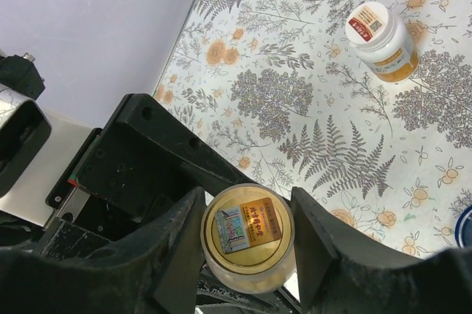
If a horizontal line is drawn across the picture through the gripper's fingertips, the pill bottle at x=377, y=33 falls above it.
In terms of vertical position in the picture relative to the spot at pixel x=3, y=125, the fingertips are further down.
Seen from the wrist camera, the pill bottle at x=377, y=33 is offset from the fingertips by 11.2cm to the right.
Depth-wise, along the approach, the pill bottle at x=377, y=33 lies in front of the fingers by 17.7cm.
